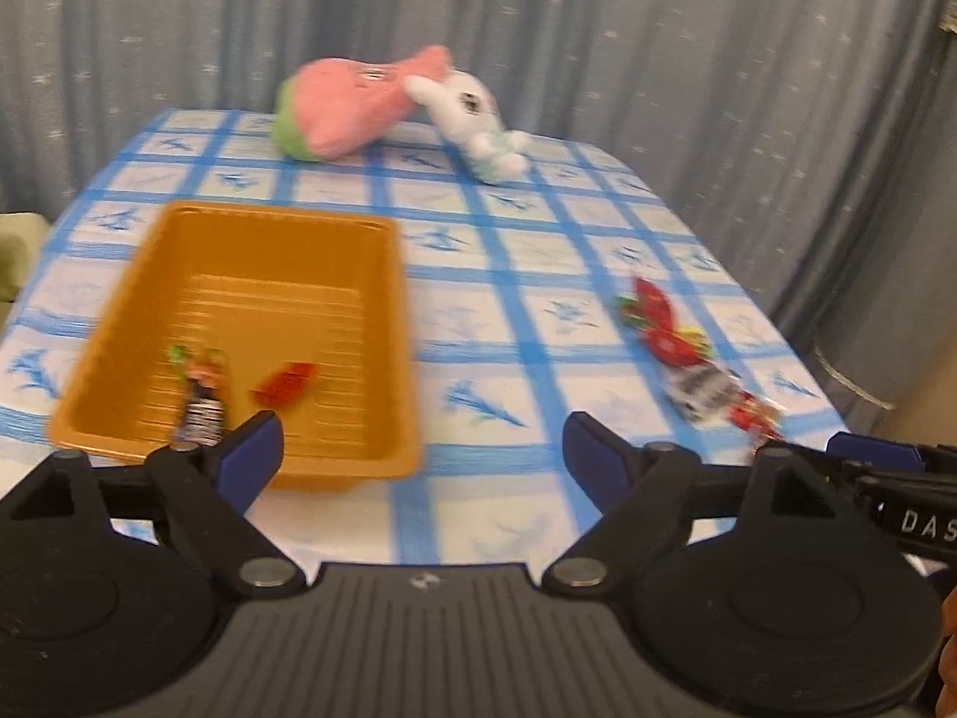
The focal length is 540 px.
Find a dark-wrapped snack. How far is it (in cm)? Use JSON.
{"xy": [203, 410], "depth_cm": 32.2}
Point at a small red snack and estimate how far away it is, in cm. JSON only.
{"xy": [285, 385], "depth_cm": 36.1}
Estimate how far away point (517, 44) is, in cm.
83.9
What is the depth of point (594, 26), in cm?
86.4
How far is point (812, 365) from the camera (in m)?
1.22
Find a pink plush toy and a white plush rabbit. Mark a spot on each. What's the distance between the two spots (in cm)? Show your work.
Pink plush toy: pixel (346, 116), depth ≈ 62.0 cm
White plush rabbit: pixel (474, 124), depth ≈ 64.4 cm
Gap across the image ≈ 15.8 cm
Depth gap = 64.4 - 62.0 = 2.4 cm
Straight-line distance = √(gap across the image² + depth gap²) = √(15.8² + 2.4²) = 16.0 cm
